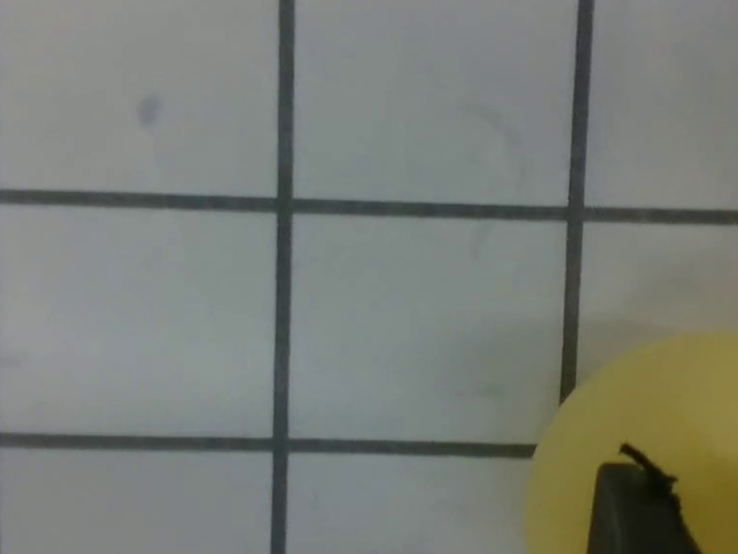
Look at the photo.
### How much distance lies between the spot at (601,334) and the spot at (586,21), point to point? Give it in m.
About 0.053 m

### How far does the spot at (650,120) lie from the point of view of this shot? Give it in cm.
About 14.9 cm

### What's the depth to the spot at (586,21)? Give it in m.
About 0.149 m

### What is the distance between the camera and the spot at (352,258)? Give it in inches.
About 6.0 in

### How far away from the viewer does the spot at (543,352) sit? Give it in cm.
About 15.1 cm

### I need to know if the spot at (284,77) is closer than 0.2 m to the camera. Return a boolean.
True

